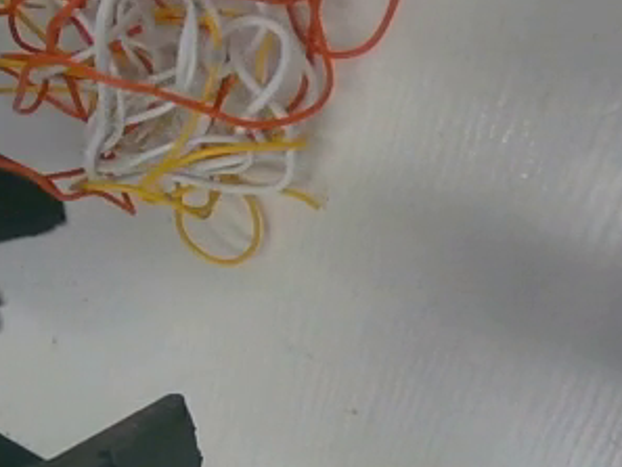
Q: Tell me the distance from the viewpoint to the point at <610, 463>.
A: Approximately 8.1 inches
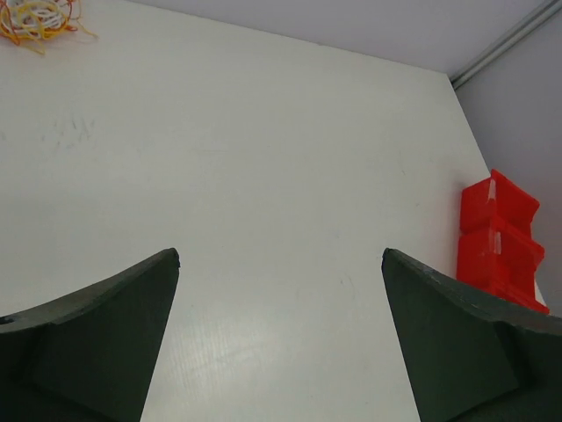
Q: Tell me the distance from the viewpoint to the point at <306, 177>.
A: Approximately 21.5 inches
